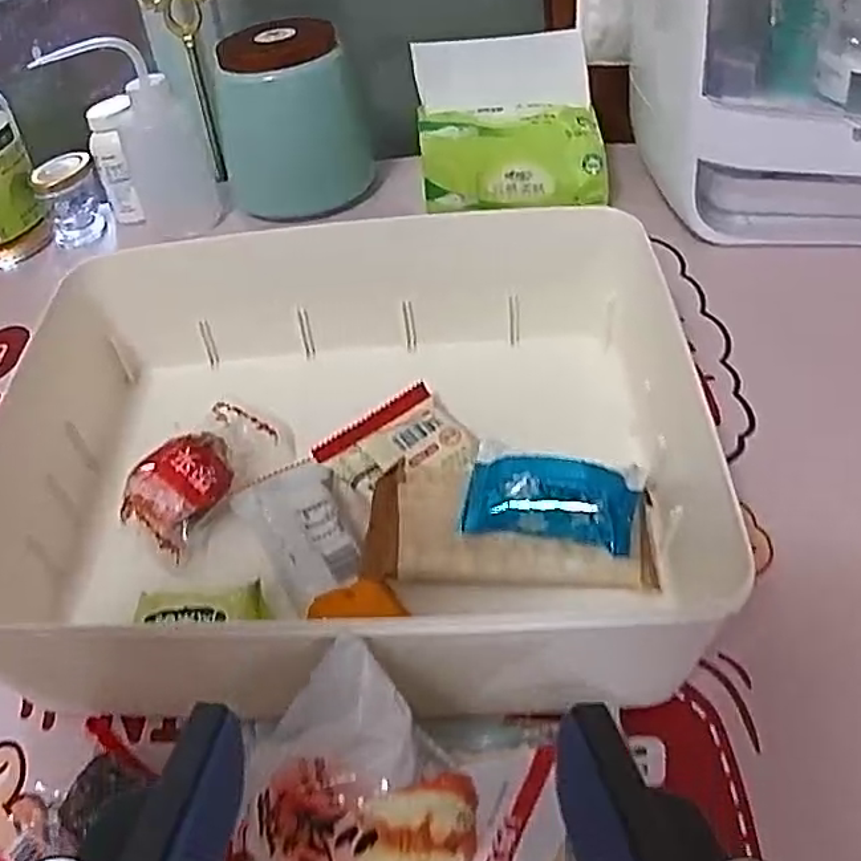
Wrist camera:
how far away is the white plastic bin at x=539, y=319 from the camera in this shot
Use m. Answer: Somewhere near 0.443m.
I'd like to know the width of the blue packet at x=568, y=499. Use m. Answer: Approximately 0.035m.
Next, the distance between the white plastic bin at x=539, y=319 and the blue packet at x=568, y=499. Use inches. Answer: Just about 6.0in.
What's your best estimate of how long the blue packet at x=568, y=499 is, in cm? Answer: About 7.2cm, I think.
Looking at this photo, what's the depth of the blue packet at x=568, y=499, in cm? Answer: Maybe 33.1cm.
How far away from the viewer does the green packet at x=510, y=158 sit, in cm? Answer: 50.8cm from the camera.
